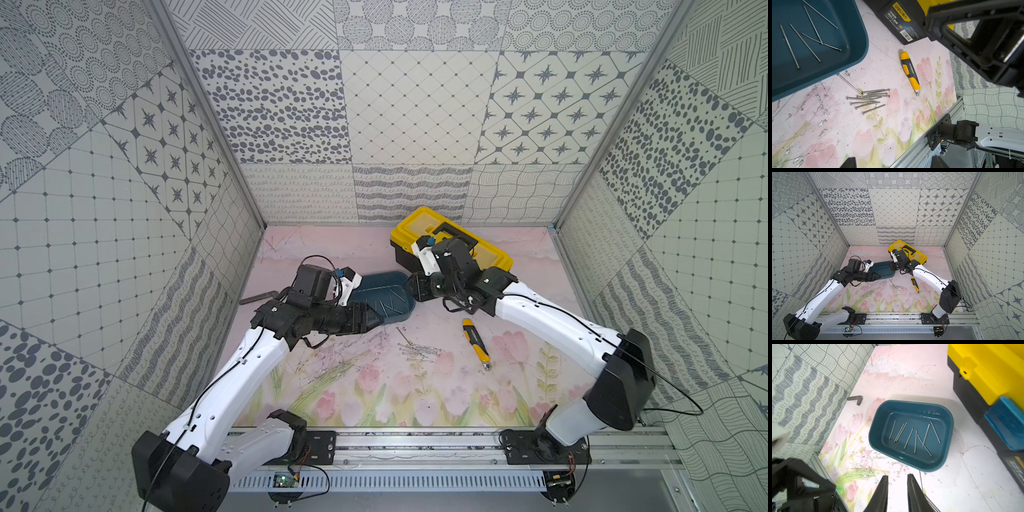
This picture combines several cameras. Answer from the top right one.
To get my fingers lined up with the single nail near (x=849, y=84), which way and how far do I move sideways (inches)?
Roughly 4.0 in to the left.
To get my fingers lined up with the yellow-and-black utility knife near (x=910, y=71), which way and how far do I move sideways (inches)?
Roughly 2.2 in to the right.
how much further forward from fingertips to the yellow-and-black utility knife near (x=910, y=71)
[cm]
Roughly 33.1 cm.
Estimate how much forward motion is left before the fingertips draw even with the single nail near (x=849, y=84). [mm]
It's 200 mm.
